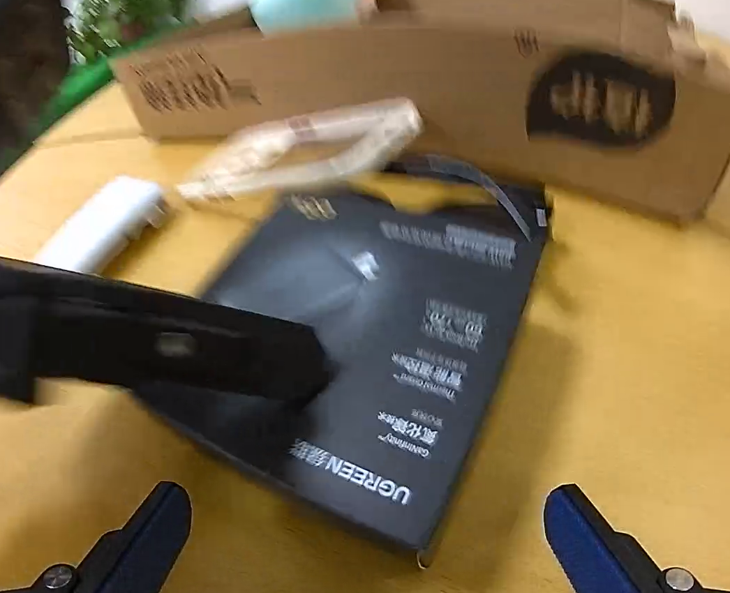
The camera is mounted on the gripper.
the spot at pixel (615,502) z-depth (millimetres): 102
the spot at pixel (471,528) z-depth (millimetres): 108
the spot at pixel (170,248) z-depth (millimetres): 227
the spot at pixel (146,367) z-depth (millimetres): 81
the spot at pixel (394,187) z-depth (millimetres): 217
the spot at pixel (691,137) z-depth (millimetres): 142
